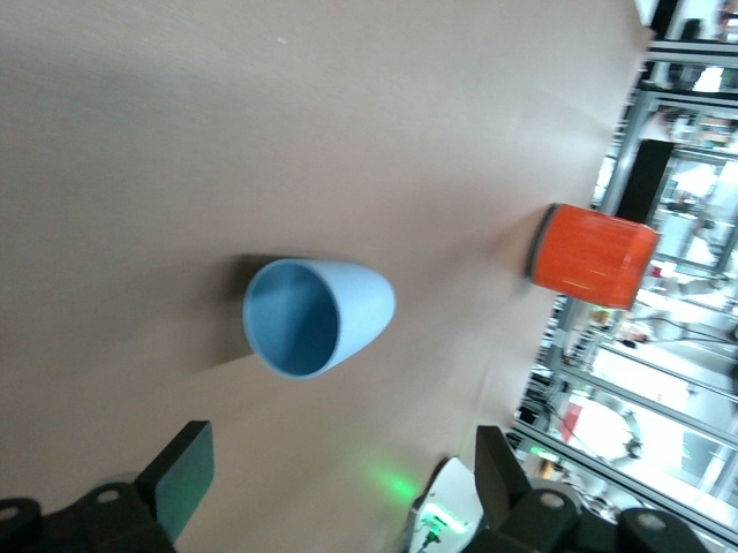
Prompt: Find the distance between point <683, 533> and the camera. (Unit: meters)
Response: 0.093 metres

Prompt: Find the distance between point <99, 89> and the camera. (Unit: meters)
Response: 0.191 metres

Prompt: Find the distance between point <96, 197> and the camera. (Unit: meters)
Response: 0.204 metres

Prompt: Find the distance between point <160, 341> and the camera. (Unit: meters)
Response: 0.259 metres

Prompt: Find the distance between point <331, 498> and the camera. (Unit: meters)
Response: 0.520 metres

Prompt: Find the distance between point <67, 43> and the camera. (Unit: meters)
Response: 0.176 metres

Prompt: how far away is point <536, 61> from the camera in this shot
(Unit: meters)
Response: 0.579 metres

